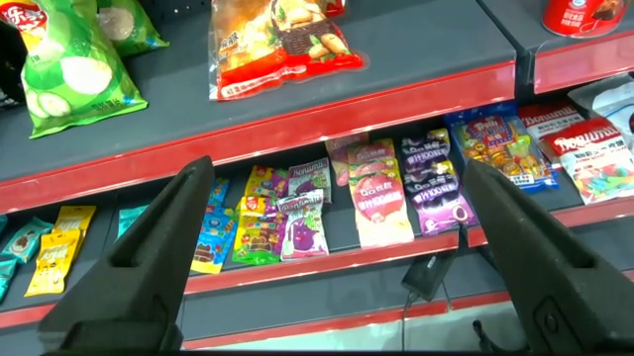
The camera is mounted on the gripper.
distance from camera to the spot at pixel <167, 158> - 38.0 centimeters
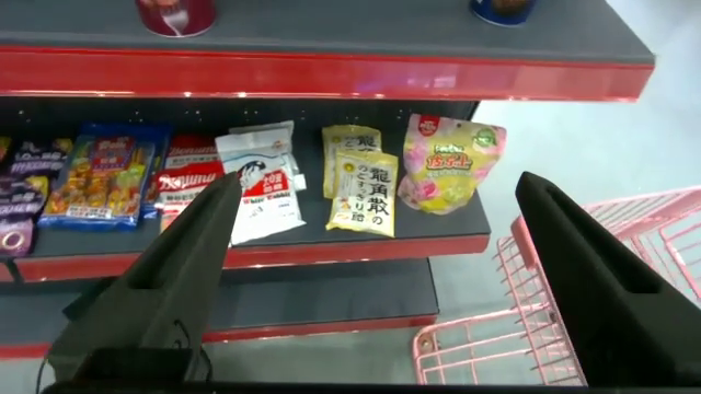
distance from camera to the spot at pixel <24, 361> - 90.9 centimeters
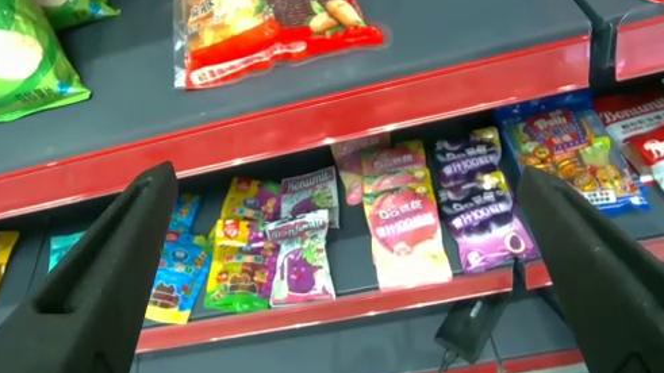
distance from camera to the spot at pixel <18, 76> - 39.7 centimeters
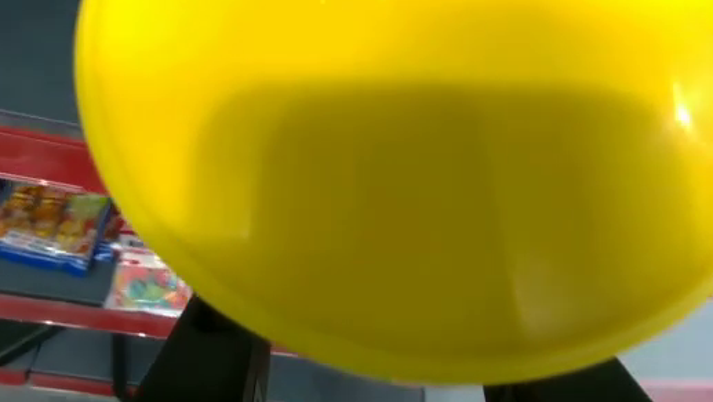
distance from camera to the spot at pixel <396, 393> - 106.4 centimeters
